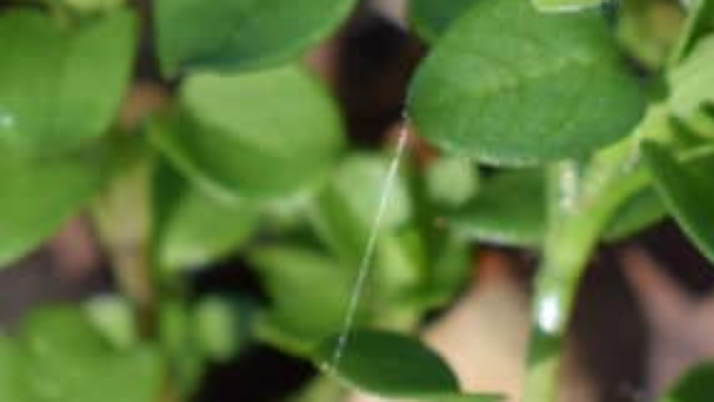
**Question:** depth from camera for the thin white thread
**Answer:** The distance from the camera to the thin white thread is 7.9 inches.

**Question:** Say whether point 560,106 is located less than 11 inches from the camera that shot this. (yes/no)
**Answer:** Yes.

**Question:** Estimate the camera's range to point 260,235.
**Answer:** From the viewpoint of this photo, point 260,235 is 8.5 inches away.

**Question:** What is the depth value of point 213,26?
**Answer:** Relative to the camera, point 213,26 sits at a depth of 7.4 inches.

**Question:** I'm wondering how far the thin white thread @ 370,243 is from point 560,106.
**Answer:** Measured in 3D, the distance from point 560,106 to the thin white thread @ 370,243 is 1.0 inches.

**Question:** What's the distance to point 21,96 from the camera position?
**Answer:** Point 21,96 sits 7.6 inches from the camera.

